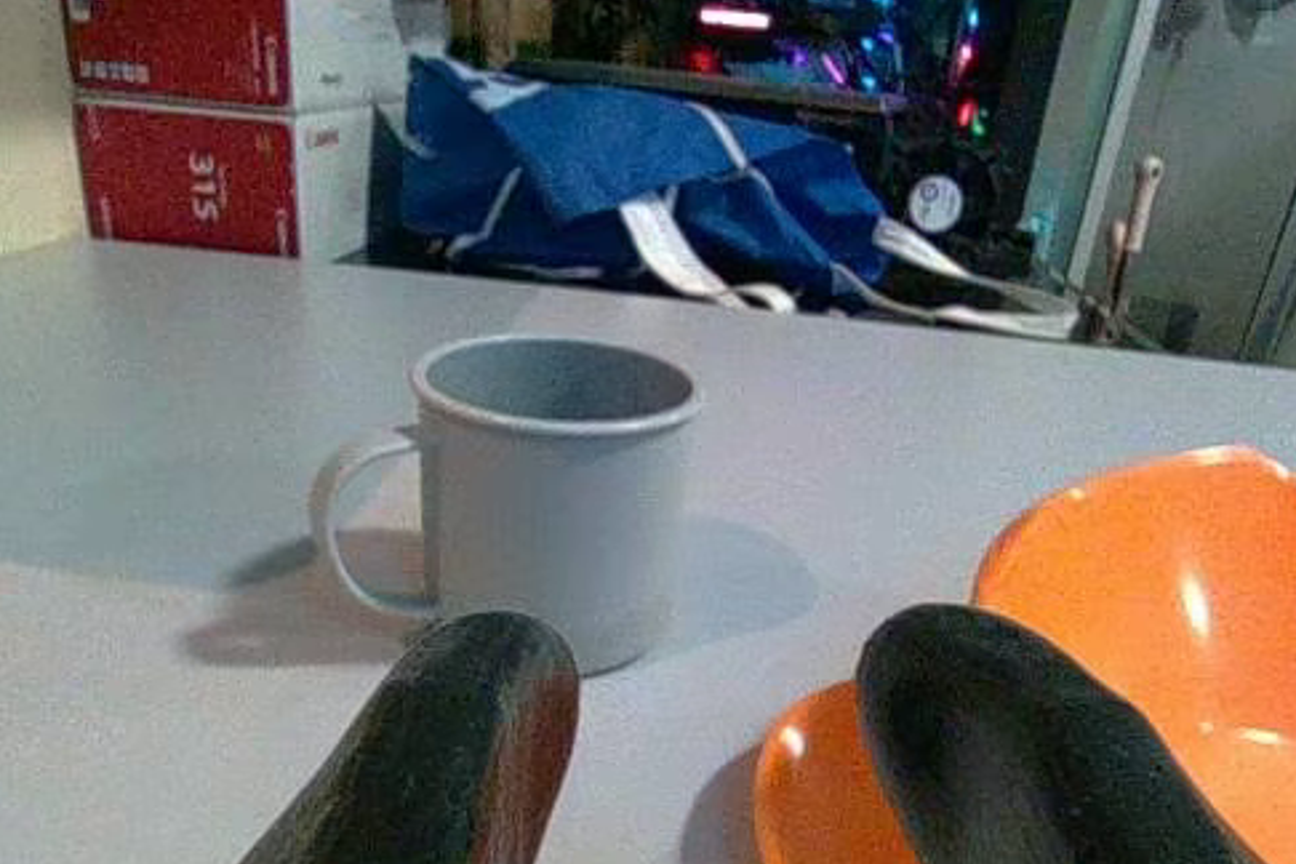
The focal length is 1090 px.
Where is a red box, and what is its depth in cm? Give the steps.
Pixel: (225, 180)
Opposite edges: (81, 175), (366, 184)
Size in the image = √((366 − 81)² + (184 − 175)²) = 285 px
True size ≈ 18.7 cm
Distance from the camera = focal length × true size / size in the image = 1090 × 18.7 / 285 = 71.5 cm
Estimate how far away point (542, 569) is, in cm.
28.8
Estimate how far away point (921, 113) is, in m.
0.883
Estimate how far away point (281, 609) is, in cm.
32.4
